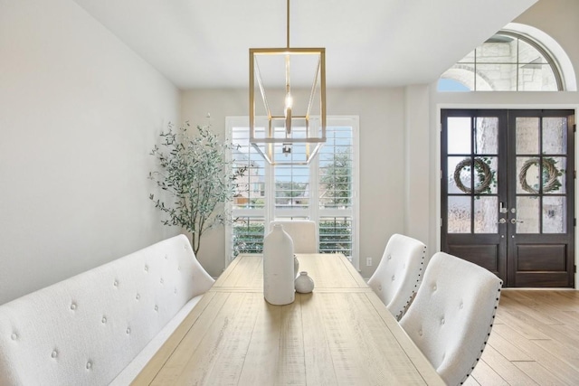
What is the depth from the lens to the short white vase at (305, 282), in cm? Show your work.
Edges: (304, 271), (304, 293)
Real span across the line of sight ~ 12.2 cm
Span in pixels = 293 - 271 = 22 px
Focal length ~ 330 px
Depth = focal length * real span / span in pixels = 330 * 12.2 / 22 = 183.0 cm
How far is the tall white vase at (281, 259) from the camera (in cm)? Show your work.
Edges: (278, 224), (279, 305)
Real span across the line of sight ~ 38.9 cm
Span in pixels = sqrt((279 - 278)**2 + (305 - 224)**2) = 81 px
Depth = focal length * real span / span in pixels = 330 * 38.9 / 81 = 158.5 cm
